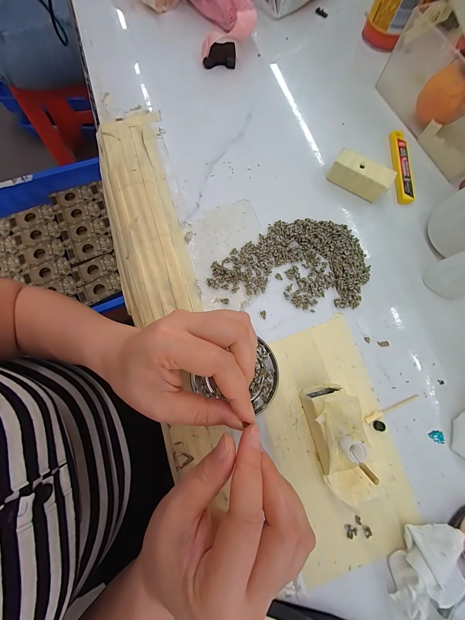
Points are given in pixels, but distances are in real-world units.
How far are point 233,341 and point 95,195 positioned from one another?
24.90 inches

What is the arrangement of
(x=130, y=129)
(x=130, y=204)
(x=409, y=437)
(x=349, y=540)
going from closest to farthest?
(x=349, y=540) → (x=409, y=437) → (x=130, y=204) → (x=130, y=129)

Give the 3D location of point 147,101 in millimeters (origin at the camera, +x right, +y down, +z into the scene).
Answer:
(-109, -270, 296)

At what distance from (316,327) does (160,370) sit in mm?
160

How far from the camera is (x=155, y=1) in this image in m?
0.33

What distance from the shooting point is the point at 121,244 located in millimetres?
247

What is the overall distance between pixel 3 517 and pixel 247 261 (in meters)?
0.27

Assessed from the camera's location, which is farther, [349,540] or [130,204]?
[130,204]

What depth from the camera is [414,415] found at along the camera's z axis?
0.22m

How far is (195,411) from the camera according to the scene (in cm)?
14.8

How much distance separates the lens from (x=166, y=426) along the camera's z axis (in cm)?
20.8

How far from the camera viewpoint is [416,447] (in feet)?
0.69

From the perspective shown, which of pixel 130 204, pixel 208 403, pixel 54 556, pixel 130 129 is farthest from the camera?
pixel 130 129

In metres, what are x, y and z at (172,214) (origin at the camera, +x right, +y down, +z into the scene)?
(-0.067, -0.107, 0.259)

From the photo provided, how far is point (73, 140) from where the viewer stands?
117.0 cm

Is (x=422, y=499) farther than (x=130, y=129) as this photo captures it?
No

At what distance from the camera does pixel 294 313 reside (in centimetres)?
23.7

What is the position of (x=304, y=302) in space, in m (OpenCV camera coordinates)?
(0.075, -0.007, 0.238)

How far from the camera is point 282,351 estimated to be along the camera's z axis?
8.95 inches

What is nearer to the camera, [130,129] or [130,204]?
[130,204]

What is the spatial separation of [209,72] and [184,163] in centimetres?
15.7

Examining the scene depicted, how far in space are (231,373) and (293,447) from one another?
0.13m

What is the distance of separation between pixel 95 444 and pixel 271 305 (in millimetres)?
256
